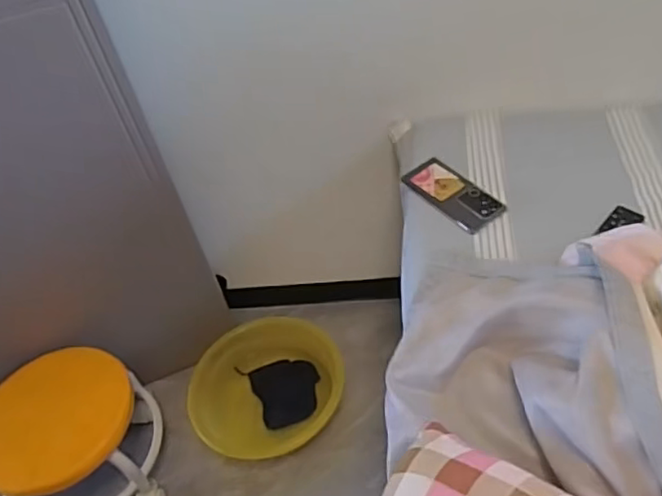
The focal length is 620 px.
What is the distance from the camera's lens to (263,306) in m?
1.436

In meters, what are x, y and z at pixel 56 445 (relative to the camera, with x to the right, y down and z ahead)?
(-0.441, 0.319, 1.051)

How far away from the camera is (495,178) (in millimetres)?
935

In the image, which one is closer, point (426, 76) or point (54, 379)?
point (54, 379)

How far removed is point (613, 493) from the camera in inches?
21.89

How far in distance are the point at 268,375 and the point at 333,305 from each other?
8.76 inches

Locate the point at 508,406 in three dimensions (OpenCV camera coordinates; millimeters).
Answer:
(194, 173, 672)

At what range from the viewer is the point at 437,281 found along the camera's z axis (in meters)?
0.820

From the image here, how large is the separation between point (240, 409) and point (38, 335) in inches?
18.38

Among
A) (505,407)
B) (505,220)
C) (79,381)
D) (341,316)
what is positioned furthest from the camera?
(341,316)

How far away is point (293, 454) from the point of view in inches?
47.32

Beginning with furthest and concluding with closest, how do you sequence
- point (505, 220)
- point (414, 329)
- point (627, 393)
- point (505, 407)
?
point (505, 220) → point (414, 329) → point (505, 407) → point (627, 393)

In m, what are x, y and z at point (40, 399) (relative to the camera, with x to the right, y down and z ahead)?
(-0.482, 0.252, 1.082)

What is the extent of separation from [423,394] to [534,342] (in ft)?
0.450

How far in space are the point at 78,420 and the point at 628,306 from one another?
88.1 centimetres

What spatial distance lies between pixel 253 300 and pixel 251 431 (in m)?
0.308

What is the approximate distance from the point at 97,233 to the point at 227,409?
1.430ft

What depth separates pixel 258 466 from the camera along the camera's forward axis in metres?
1.196

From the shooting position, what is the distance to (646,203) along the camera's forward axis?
2.877 ft

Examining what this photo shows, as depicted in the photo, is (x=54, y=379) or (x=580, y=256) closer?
(x=580, y=256)

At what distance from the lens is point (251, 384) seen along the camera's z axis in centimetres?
126.5

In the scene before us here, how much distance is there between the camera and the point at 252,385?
126.2 centimetres

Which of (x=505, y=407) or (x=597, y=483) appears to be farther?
(x=505, y=407)
